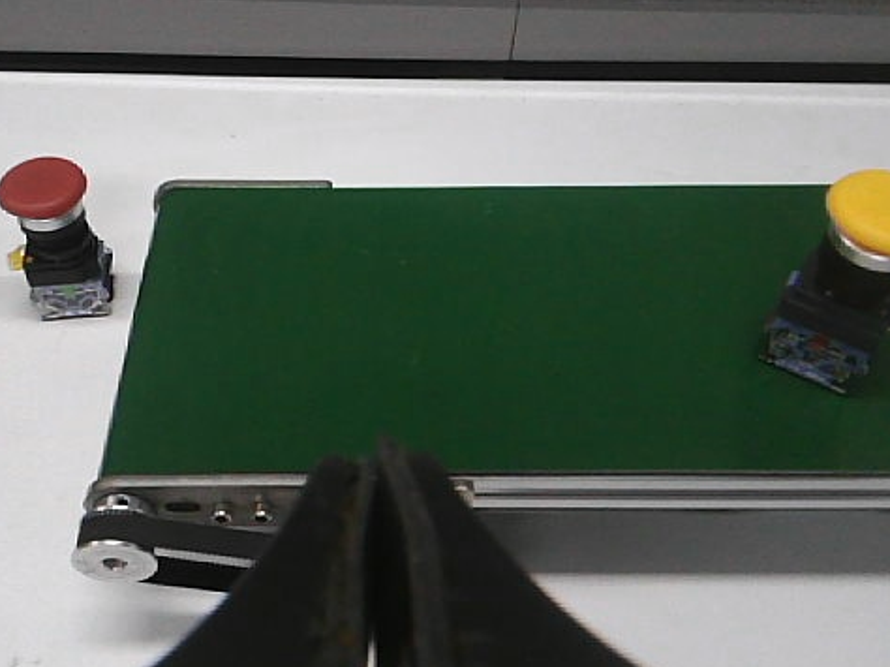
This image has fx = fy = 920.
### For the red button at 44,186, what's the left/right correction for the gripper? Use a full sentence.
Laterally, the red button at 44,186 lies away from the gripper tips by 13.8 cm to the left.

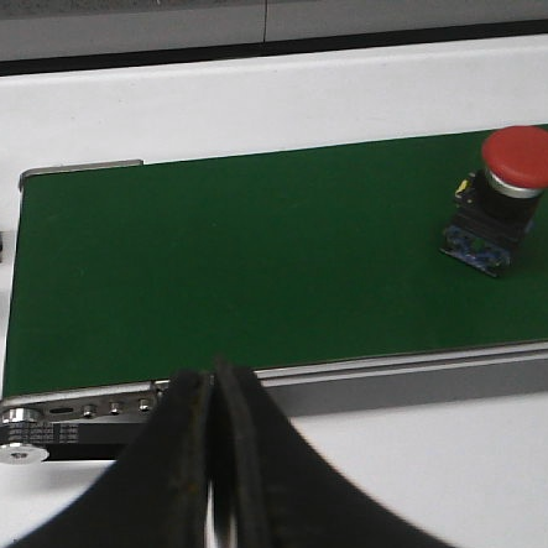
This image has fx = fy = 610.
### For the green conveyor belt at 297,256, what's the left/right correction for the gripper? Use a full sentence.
Laterally, the green conveyor belt at 297,256 lies away from the gripper tips by 5.4 cm to the right.

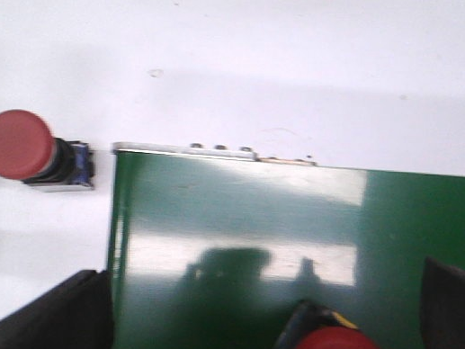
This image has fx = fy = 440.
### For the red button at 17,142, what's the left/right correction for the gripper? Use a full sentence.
Laterally, the red button at 17,142 lies away from the gripper tips by 12.7 cm to the left.

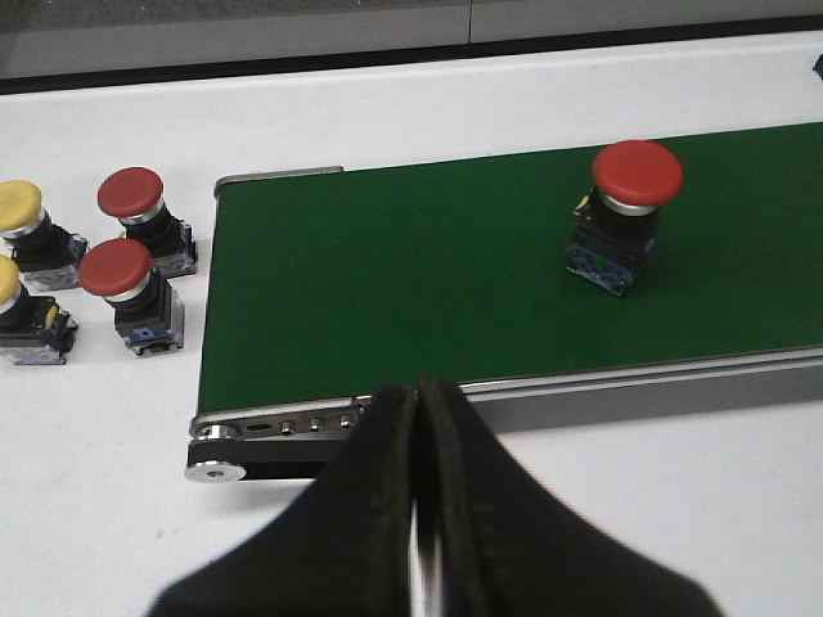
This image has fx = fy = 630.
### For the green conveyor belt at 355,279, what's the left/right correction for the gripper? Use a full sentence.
Laterally, the green conveyor belt at 355,279 lies away from the gripper tips by 2.8 cm to the left.

